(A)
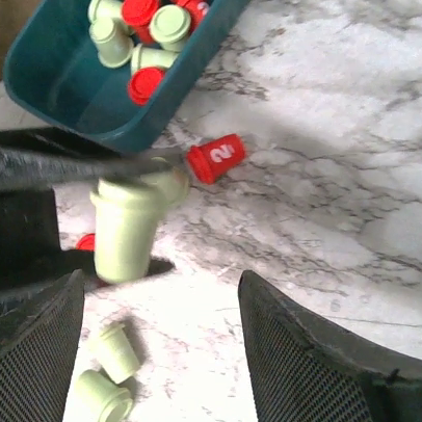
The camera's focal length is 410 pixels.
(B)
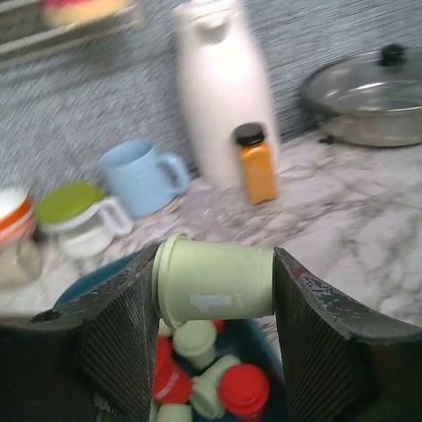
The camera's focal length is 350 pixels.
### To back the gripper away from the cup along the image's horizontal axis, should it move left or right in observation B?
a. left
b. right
b.

